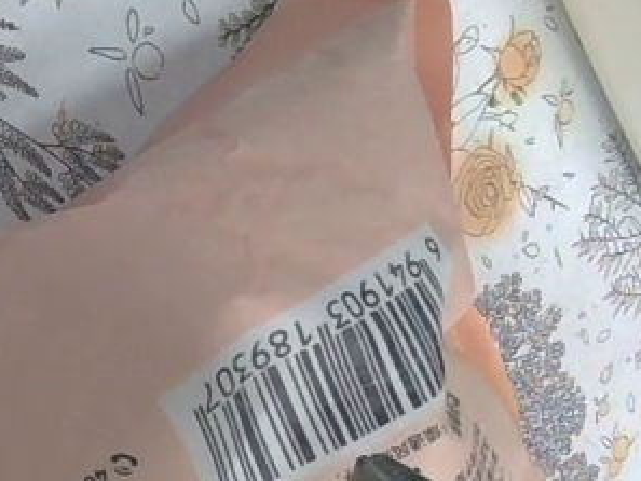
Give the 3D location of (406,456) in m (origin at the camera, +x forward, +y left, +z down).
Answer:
(0.180, -0.016, 0.041)

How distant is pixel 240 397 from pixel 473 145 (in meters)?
0.149

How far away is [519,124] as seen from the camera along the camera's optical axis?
0.997 ft

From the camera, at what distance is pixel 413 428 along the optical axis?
7.12 inches

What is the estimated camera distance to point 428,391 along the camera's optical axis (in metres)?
0.184

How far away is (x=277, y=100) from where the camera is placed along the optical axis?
189 millimetres

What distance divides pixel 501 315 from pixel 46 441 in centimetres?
19.3

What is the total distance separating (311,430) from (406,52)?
0.085 m

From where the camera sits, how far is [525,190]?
31.1cm

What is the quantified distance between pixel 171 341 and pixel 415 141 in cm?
7.2

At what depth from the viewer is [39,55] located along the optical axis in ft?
0.620

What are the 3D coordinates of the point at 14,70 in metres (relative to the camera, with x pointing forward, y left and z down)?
(0.186, 0.063, -0.035)

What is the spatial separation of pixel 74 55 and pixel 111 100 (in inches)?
0.51

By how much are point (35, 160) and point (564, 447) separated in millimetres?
234

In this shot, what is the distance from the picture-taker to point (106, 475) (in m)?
0.149

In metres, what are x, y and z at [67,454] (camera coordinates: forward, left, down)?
(0.148, 0.042, 0.035)

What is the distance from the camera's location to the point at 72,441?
0.489 ft

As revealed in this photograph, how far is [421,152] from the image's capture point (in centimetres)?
20.3
